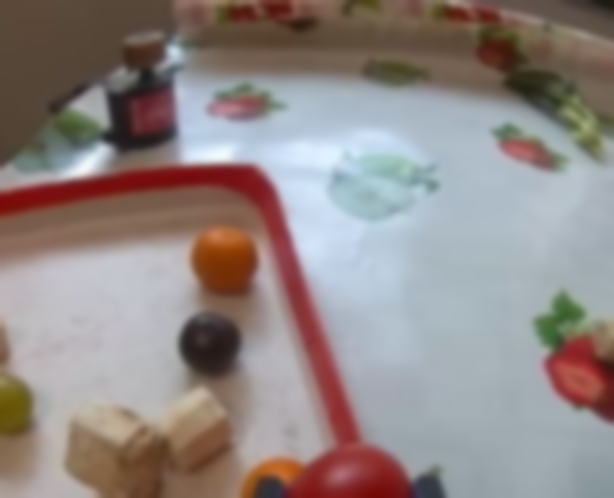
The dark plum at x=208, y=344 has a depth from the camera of 211 mm.
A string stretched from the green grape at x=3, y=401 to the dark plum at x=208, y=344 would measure 95 mm.
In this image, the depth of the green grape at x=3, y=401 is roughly 176 mm.
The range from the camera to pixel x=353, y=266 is 289 mm.
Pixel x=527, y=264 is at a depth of 302 mm.
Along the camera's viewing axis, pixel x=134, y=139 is 387 mm out.
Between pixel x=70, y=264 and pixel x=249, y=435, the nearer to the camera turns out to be pixel x=249, y=435.
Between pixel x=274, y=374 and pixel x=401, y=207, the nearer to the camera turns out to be pixel x=274, y=374.
